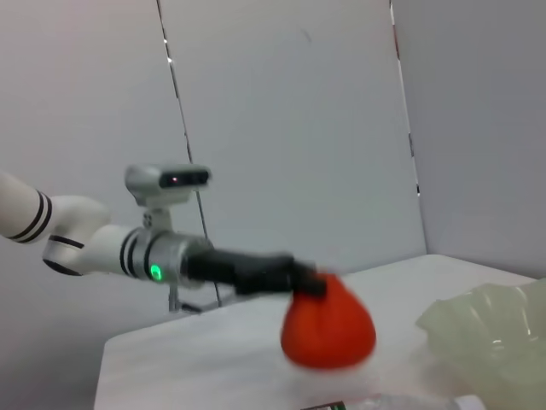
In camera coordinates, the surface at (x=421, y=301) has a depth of 28.9 in.
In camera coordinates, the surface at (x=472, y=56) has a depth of 30.0 in.
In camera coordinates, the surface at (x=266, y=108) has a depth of 34.3 in.
